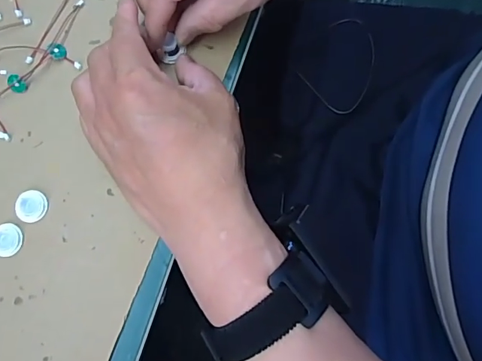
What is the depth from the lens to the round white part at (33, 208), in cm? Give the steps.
Edges: (31, 189), (31, 223)
Physical span parallel to the image plane ≈ 2.5 cm
Apparent span = 223 - 189 = 34 px
Focal length ≈ 430 px
Distance from the camera = focal length · physical span / apparent span = 430 · 2.5 / 34 = 31.6 cm
